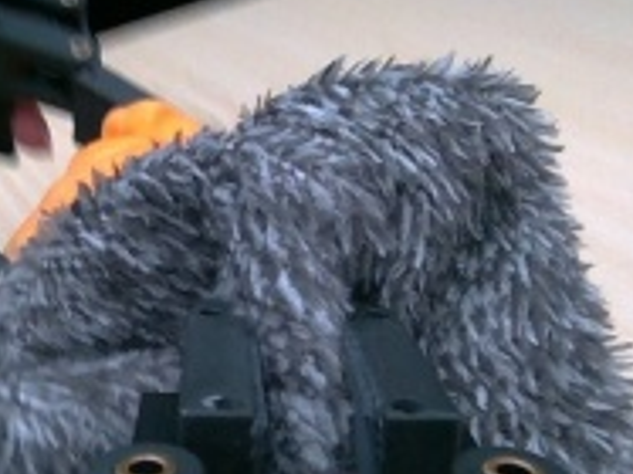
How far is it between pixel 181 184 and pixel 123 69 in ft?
1.530

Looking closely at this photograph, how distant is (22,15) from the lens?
0.620 feet

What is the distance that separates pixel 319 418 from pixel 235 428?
15 millimetres

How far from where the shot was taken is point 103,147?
0.576 feet

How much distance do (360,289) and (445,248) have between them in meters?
0.013

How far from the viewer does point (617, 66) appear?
1.535 feet

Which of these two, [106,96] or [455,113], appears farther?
[106,96]

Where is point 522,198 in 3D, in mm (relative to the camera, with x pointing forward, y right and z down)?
(104, 27, -5)

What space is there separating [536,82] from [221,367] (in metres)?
0.415

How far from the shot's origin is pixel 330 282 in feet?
0.293

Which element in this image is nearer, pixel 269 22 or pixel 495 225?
pixel 495 225

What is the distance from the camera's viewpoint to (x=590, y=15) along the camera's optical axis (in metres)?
0.539

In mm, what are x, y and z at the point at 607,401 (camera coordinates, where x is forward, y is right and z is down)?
(101, 38, 22)

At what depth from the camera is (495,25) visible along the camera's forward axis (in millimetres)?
537

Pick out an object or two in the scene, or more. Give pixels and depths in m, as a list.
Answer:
- grey fuzzy cloth [374,231]: 0.093 m

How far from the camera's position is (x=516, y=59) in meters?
0.485

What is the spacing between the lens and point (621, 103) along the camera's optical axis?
42.7cm
